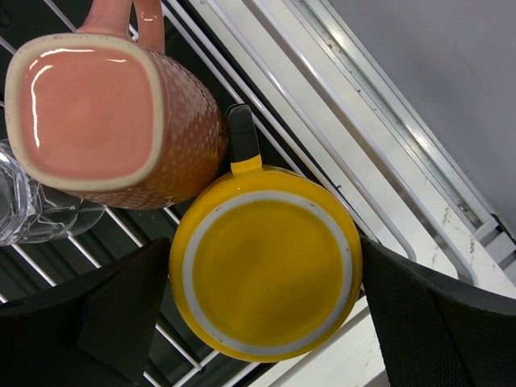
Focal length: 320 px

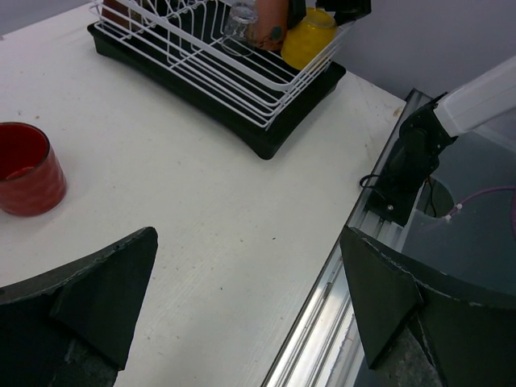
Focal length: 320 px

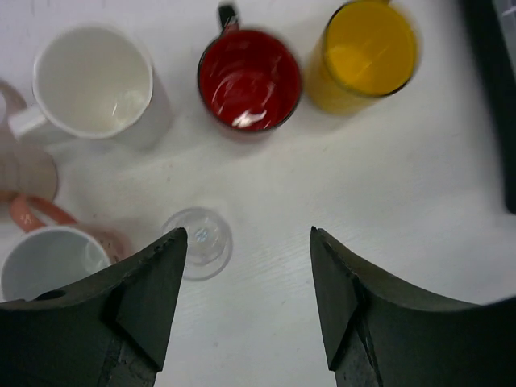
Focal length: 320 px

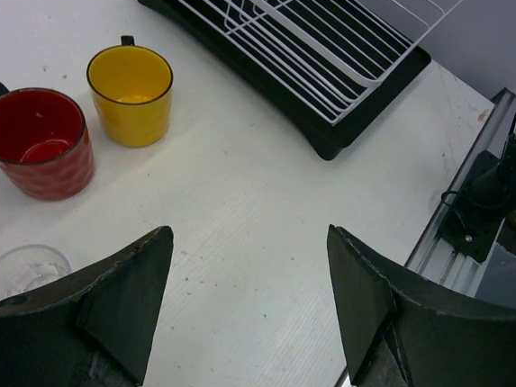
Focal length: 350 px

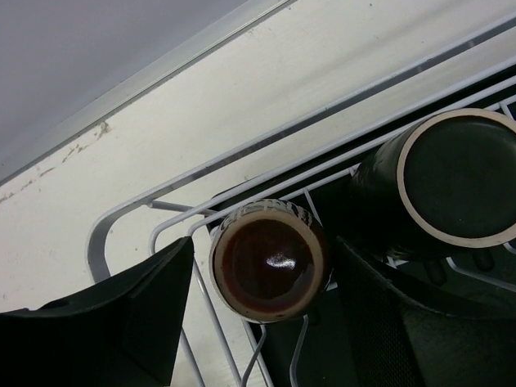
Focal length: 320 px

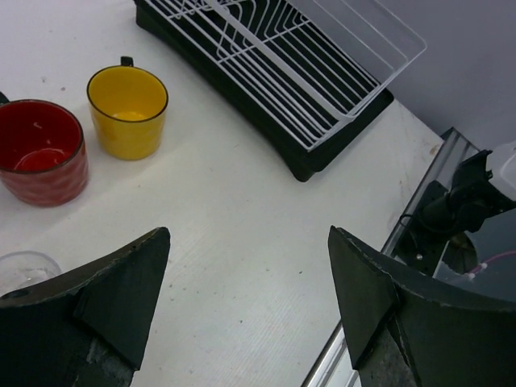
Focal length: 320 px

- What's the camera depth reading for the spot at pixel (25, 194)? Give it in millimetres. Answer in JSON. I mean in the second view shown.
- {"result_mm": 362}
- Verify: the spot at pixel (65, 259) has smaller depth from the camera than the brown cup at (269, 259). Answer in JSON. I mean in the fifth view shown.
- {"result": false}
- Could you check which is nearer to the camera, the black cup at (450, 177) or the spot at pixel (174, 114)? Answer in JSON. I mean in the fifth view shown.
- {"result": "black cup at (450, 177)"}
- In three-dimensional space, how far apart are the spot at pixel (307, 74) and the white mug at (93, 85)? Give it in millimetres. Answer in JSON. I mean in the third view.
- {"result_mm": 201}
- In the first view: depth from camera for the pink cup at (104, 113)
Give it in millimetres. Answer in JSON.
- {"result_mm": 99}
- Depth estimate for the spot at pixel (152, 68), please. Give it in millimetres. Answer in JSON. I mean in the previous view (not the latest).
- {"result_mm": 309}
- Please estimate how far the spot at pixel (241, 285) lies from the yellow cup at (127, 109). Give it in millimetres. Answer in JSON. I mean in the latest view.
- {"result_mm": 279}
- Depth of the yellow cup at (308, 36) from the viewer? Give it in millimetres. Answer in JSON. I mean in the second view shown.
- {"result_mm": 550}
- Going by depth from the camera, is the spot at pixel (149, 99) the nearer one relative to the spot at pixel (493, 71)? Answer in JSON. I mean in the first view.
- {"result": true}
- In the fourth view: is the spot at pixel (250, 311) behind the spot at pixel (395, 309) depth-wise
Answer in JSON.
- {"result": true}
